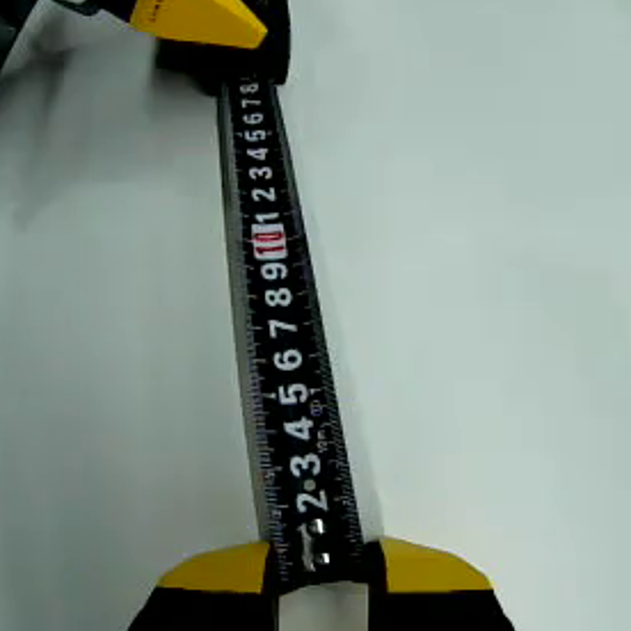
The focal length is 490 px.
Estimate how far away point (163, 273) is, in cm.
16.0
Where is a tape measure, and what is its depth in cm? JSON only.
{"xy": [291, 412], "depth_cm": 12.1}
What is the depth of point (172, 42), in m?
0.21
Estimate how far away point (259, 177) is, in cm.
15.8
